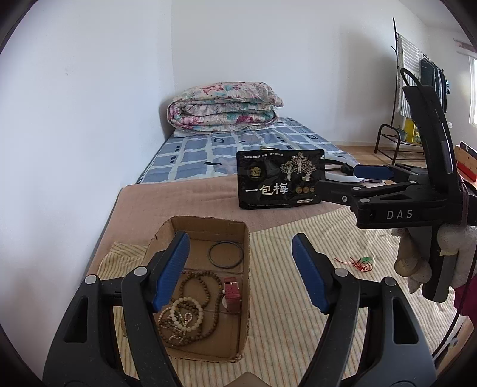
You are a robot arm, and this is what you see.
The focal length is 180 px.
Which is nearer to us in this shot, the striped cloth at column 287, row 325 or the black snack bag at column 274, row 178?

the striped cloth

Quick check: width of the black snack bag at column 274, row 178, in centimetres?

15 cm

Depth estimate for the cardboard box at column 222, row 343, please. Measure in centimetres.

20 cm

